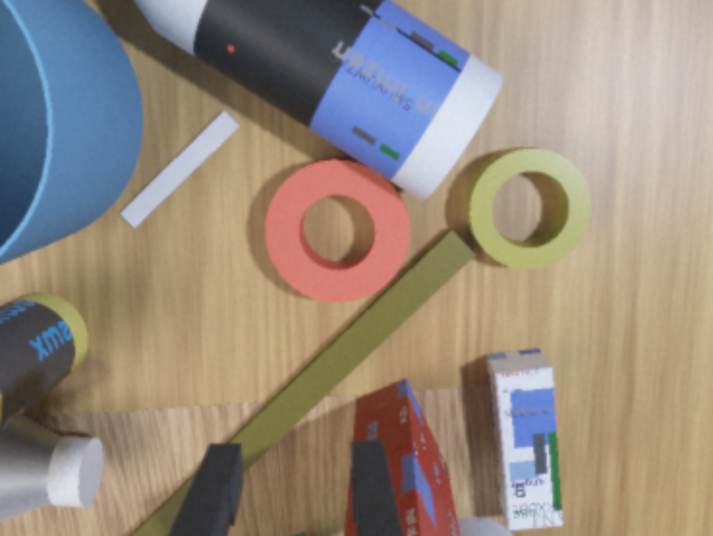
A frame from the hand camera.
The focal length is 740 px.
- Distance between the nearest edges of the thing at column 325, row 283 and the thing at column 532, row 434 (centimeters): 5.9
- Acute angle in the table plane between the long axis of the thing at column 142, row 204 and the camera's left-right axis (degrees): 43
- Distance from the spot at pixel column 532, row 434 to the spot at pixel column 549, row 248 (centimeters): 8.0
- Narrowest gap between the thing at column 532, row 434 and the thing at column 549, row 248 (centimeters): 4.1
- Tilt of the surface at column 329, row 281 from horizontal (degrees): 1
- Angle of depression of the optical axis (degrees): 78
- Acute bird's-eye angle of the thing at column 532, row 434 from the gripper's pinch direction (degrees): 83
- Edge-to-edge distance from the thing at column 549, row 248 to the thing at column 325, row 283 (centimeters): 2.6
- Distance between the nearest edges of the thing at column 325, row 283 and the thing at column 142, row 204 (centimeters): 3.0
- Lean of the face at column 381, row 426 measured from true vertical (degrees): 0
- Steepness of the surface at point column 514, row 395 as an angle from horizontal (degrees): 0
